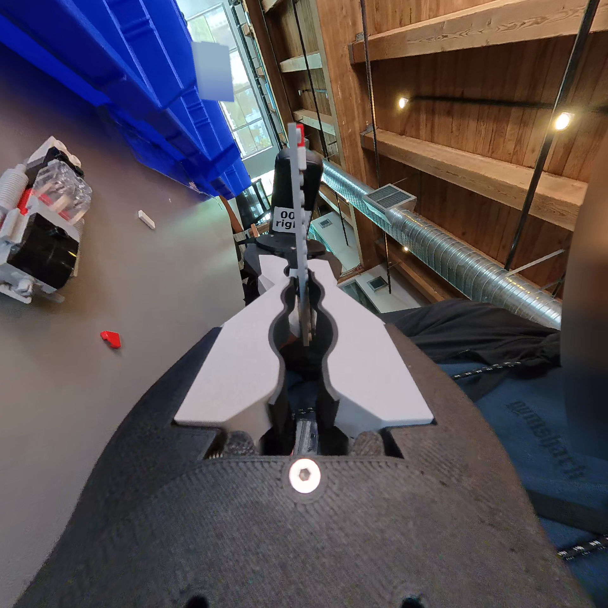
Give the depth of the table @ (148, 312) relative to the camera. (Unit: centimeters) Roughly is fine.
The table @ (148, 312) sits about 17 cm away.
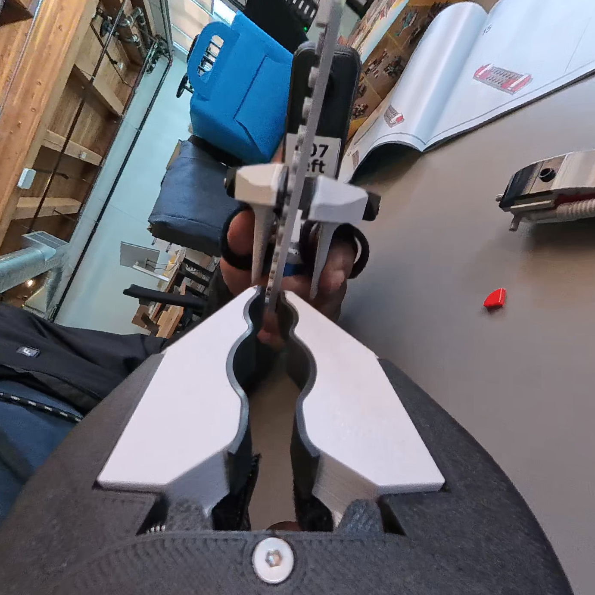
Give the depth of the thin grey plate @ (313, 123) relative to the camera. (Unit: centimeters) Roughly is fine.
The thin grey plate @ (313, 123) sits about 11 cm away.
